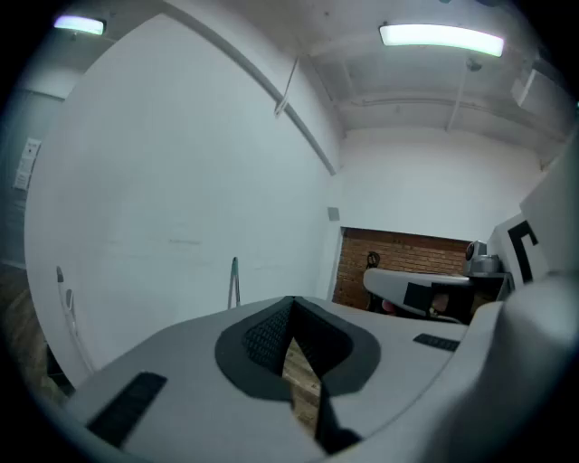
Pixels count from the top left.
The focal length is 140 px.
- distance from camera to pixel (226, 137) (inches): 22
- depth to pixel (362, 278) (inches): 67
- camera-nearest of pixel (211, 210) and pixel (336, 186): pixel (211, 210)
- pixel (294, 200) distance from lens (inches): 44
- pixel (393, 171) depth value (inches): 59
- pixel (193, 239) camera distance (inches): 20
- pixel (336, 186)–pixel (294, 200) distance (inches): 38
